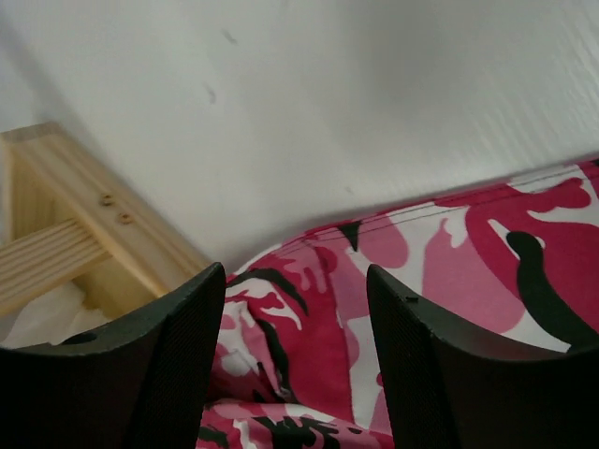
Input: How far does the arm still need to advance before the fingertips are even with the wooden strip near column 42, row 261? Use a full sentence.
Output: In the gripper's forward direction, the gap from the tips to the wooden strip near column 42, row 261 measures 0.077m.
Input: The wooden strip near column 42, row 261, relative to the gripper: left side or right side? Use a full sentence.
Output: To line up with the wooden strip near column 42, row 261, the gripper must shift left.
